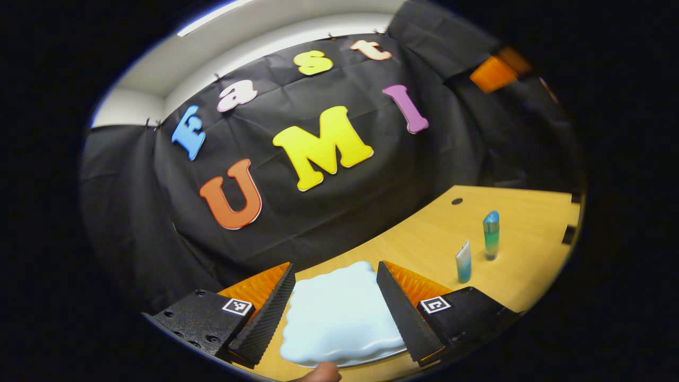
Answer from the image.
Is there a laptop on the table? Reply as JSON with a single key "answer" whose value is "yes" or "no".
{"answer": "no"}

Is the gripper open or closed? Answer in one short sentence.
The gripper is open.

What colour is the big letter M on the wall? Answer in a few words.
Bright yellow

Is the spot at x=367, y=242 nearer the camera than the tube seen at x=463, y=262, or is it the reverse?
tube seen at x=463, y=262

Estimate the distance between the camera and the spot at x=316, y=220. (in cm) Digits only.
63.9

